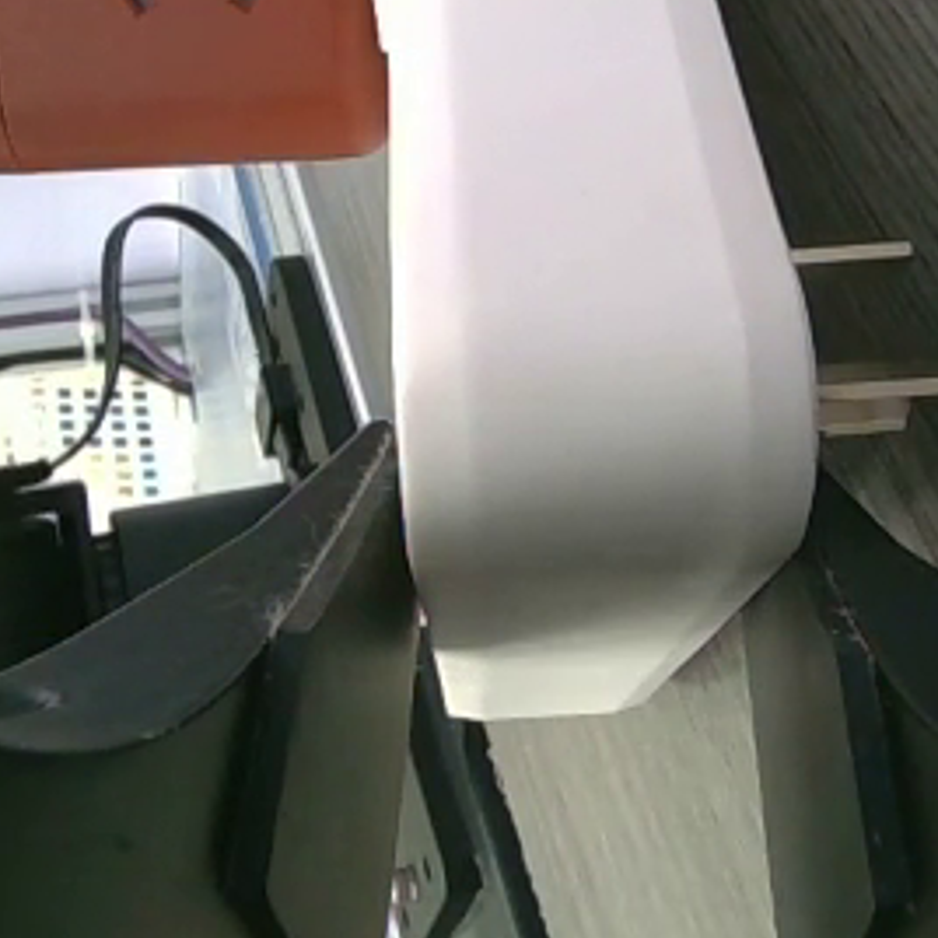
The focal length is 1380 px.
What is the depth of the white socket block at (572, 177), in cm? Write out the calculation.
Actual span: about 3.0 cm
Opposite edges: (392, 186), (759, 168)
Span in pixels = sqrt((759 - 392)^2 + (186 - 168)^2) = 367 px
Depth = focal length * actual span / span in pixels = 1380 * 3.0 / 367 = 11.3 cm
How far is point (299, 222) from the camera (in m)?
0.437
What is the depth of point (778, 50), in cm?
16.3
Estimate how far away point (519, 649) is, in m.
0.116
